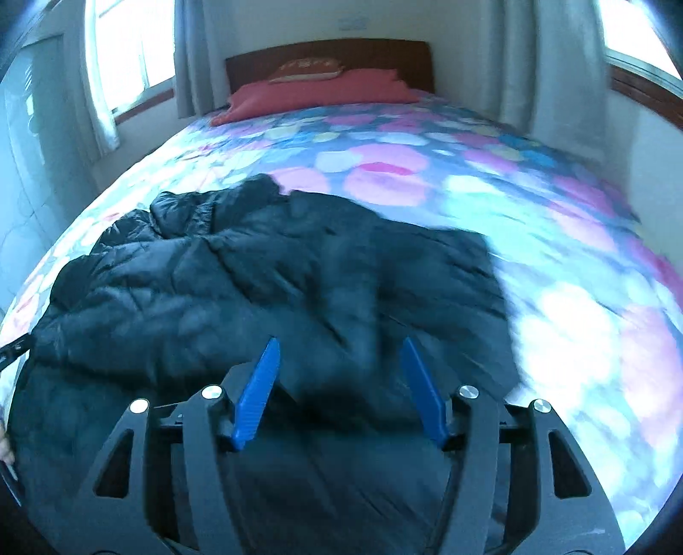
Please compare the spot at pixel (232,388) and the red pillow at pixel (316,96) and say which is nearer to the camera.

The spot at pixel (232,388) is closest.

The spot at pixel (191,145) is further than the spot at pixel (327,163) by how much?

33.0 centimeters behind.

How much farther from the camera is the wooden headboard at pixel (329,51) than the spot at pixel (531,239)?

Looks like 85.6 centimeters.

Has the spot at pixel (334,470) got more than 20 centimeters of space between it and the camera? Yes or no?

No.

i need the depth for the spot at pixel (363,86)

About 98.0 centimeters from the camera.

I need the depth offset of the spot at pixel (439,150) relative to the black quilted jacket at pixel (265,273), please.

Approximately 24.4 centimeters.

